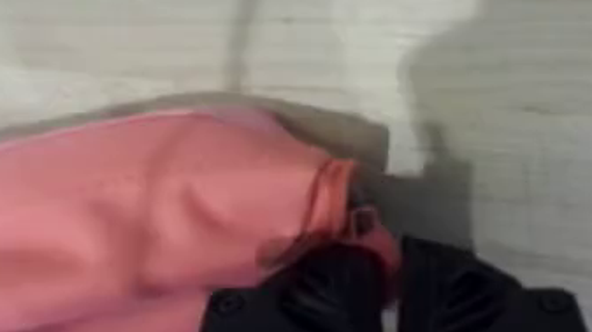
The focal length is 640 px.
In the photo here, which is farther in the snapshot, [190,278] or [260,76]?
[260,76]

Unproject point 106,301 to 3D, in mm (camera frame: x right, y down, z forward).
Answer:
(-57, 41, 202)

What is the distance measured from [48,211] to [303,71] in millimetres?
85

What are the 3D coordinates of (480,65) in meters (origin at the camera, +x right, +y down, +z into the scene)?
(0.057, -0.031, 0.195)

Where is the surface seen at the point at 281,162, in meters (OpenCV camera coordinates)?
(-0.004, -0.001, 0.189)

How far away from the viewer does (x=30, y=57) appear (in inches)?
9.18

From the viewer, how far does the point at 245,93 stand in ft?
0.714

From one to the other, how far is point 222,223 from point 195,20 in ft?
0.224

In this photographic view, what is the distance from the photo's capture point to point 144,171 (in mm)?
202

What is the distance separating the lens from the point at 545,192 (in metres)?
0.201

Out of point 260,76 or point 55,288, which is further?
point 260,76

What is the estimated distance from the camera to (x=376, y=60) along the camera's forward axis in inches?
7.98

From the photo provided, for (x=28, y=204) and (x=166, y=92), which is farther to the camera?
(x=166, y=92)

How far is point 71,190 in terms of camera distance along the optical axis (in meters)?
0.190

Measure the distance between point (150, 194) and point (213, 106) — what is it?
0.038 metres

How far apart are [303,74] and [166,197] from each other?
0.058 meters

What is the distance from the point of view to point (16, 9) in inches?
9.00

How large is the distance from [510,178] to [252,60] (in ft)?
0.301

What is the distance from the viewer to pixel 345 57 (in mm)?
205

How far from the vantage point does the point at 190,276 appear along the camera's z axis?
18.9 cm
